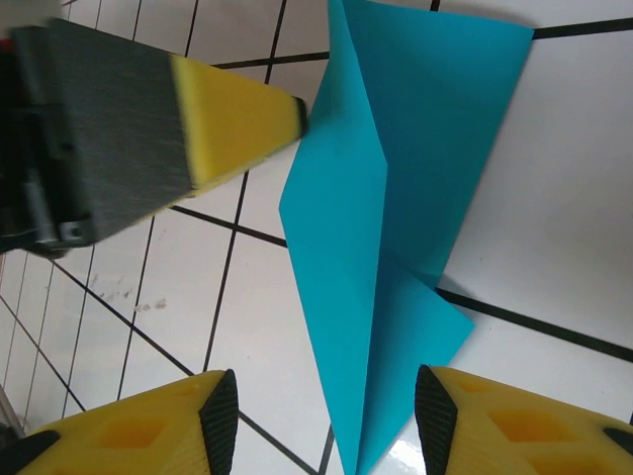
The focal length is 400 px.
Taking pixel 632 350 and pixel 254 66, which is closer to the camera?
pixel 632 350

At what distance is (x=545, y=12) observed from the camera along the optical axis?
5.56 inches

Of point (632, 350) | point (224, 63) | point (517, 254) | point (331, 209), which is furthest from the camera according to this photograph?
point (224, 63)

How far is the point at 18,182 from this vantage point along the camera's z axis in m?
0.117

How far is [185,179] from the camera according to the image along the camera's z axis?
11.3cm

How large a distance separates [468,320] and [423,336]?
0.018 meters

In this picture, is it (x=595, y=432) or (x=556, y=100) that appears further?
(x=556, y=100)

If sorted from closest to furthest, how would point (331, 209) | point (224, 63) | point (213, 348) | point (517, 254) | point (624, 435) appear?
point (624, 435), point (517, 254), point (331, 209), point (213, 348), point (224, 63)

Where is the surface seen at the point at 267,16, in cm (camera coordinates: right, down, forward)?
(-3.0, -13.3, 24.1)

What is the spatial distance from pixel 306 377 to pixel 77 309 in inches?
11.71

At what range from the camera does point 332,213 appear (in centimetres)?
18.4

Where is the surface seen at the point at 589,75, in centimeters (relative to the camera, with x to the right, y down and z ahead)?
(9.0, -5.4, 13.1)

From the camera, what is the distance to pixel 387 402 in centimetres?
16.2

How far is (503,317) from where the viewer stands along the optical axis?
140mm

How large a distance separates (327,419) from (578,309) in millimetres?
116

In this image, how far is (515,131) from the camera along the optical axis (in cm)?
14.4

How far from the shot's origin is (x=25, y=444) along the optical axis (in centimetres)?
6.1

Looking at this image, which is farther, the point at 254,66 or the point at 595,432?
the point at 254,66

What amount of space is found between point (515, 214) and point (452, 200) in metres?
0.023

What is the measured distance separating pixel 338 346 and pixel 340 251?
0.139ft

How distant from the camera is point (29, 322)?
473mm

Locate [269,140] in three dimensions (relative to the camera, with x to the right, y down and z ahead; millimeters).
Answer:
(-15, -31, 128)

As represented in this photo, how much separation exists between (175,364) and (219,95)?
8.26 inches
